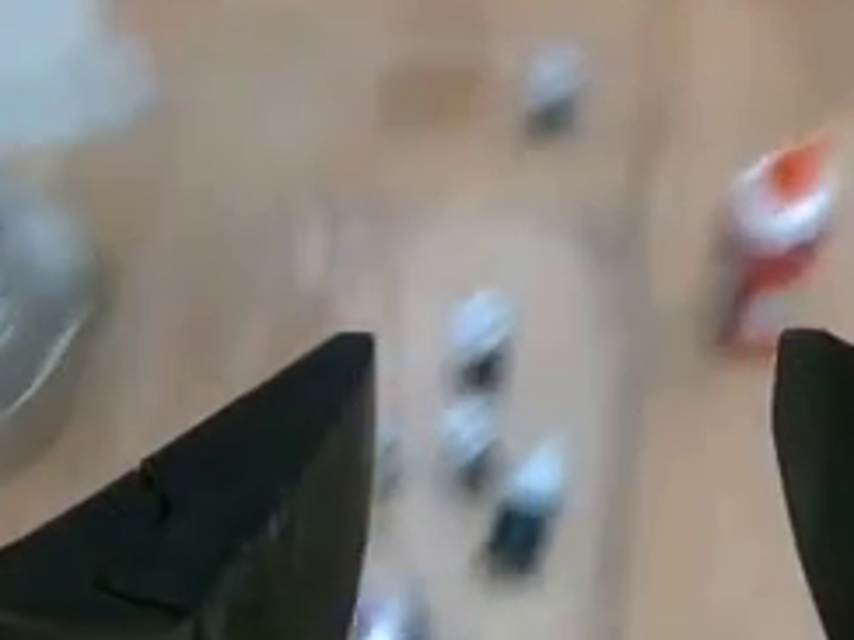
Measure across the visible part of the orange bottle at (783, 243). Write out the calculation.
True size ~ 2.9 cm
Opposite edges: (727, 236), (817, 248)
Size in the image = sqrt((817 - 727)**2 + (248 - 236)**2) = 91 px
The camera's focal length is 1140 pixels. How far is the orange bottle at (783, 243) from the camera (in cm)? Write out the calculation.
Distance = focal length * true size / size in the image = 1140 * 2.9 / 91 = 36.3 cm
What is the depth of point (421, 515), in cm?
40.4
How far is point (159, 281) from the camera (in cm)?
46.5
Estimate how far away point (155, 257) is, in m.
0.472
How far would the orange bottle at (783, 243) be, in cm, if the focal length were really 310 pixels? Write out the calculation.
Distance = focal length * true size / size in the image = 310 * 2.9 / 91 = 9.9 cm
